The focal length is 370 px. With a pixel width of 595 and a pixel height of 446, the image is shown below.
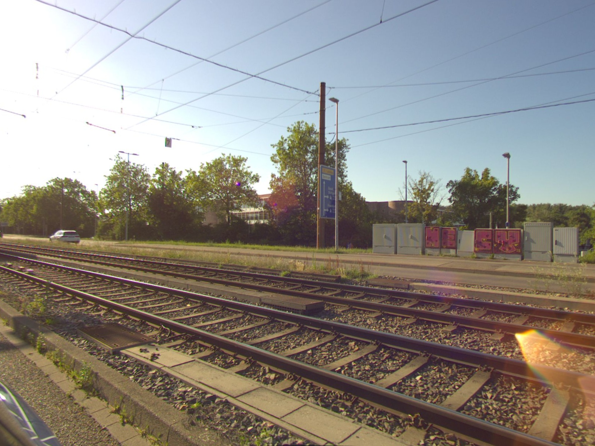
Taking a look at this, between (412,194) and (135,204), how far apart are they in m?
44.3

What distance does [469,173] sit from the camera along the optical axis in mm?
34844

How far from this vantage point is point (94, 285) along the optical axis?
407 inches

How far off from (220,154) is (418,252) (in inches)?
1368

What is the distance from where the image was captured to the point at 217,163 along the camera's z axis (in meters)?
46.6

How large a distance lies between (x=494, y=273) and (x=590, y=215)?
846cm

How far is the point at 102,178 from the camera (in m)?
64.6

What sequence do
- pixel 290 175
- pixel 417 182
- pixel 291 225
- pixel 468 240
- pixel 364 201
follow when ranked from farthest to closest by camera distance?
1. pixel 364 201
2. pixel 417 182
3. pixel 291 225
4. pixel 290 175
5. pixel 468 240

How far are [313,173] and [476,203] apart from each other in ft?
57.1

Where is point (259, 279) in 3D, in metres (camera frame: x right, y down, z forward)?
(-1.12, 1.64, 11.12)

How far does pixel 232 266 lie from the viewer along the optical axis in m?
13.6

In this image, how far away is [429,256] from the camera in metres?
18.4

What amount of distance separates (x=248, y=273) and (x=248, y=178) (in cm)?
3923

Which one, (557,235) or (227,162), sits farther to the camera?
(227,162)

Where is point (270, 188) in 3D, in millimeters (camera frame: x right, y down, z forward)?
(-3326, -4237, 47016)

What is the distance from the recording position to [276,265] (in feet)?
41.6

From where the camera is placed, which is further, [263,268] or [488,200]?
[488,200]

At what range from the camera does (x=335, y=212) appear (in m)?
25.6

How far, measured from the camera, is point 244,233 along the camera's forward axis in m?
47.7

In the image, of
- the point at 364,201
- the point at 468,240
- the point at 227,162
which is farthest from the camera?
the point at 364,201

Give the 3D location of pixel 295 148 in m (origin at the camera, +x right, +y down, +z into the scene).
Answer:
(-0.22, -8.08, 41.55)

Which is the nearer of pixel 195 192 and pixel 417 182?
pixel 417 182

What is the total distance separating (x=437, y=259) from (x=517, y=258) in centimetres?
346
